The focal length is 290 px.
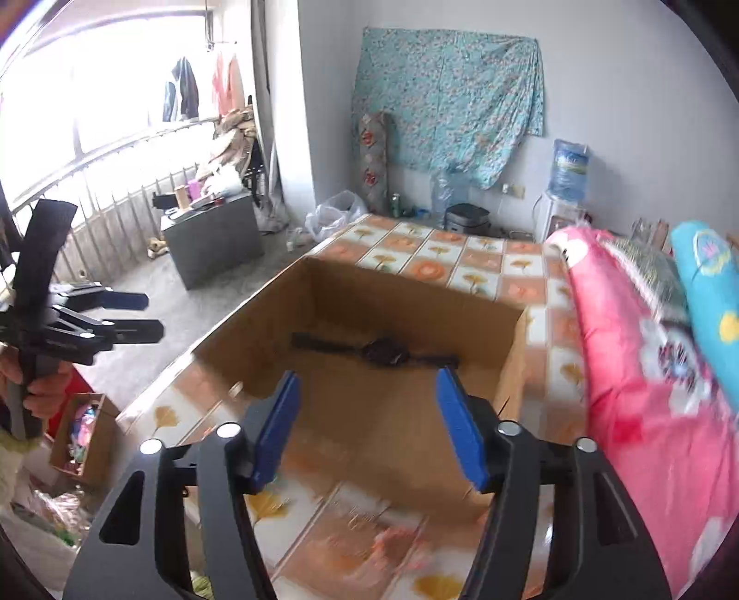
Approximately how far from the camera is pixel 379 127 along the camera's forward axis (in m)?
1.67

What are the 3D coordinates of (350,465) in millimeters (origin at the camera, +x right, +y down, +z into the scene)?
(-18, 177, 276)

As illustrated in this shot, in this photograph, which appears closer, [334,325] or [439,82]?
[334,325]

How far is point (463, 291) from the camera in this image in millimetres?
318

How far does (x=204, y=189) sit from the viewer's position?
1.53 meters

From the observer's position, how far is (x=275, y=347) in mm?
363

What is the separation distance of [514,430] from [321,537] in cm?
24.8

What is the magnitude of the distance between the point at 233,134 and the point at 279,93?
492 millimetres

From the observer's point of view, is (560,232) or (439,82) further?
(439,82)

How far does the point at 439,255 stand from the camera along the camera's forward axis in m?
0.63

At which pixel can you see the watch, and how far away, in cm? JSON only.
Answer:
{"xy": [386, 352], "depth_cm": 38.6}

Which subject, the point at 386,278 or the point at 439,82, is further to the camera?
the point at 439,82

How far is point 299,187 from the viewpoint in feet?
5.79

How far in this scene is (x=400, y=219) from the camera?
2.04 meters

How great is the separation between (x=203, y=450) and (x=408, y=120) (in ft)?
7.05

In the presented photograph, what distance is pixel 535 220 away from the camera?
1743 mm

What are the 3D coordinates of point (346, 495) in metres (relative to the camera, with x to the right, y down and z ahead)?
(-0.022, 0.200, 0.248)

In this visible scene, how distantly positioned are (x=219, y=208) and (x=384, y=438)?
4.914 feet

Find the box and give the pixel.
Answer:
(506,369)
